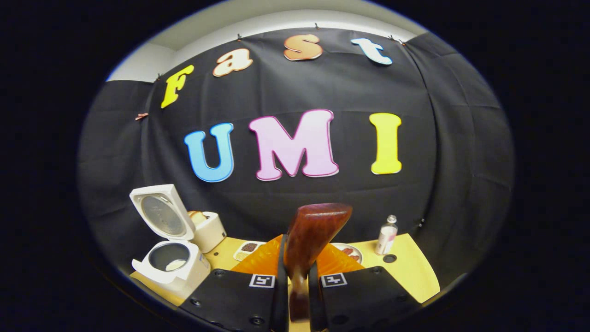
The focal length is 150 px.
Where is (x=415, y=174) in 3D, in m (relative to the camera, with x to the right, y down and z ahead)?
(0.606, 0.022, 0.559)

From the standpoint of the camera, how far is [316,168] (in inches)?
24.39

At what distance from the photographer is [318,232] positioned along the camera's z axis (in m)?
0.062

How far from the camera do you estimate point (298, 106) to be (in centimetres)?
58.1

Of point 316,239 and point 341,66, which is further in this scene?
point 341,66

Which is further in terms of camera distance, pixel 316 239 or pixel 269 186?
pixel 269 186

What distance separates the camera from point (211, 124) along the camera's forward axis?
22.88 inches

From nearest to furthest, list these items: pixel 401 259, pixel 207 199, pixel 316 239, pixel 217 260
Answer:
pixel 316 239 → pixel 401 259 → pixel 217 260 → pixel 207 199

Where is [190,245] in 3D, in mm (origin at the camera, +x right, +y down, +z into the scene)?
(-376, 304, 354)

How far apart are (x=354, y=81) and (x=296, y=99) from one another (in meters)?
0.302

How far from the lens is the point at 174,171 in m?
0.623

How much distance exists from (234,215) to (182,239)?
356mm

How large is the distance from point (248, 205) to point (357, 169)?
542 millimetres

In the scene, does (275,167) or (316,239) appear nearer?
(316,239)

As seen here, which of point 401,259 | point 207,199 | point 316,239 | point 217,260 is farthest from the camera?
point 207,199

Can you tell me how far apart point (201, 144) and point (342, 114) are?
2.209 ft

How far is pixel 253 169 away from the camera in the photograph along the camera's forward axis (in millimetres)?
640

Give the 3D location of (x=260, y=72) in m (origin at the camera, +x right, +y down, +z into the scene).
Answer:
(-0.174, -0.542, 0.549)

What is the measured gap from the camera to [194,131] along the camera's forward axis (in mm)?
578

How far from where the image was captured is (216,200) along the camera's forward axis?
0.678m

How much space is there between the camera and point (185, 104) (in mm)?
527

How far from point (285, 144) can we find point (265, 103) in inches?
9.04

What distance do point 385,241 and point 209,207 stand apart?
2.762ft
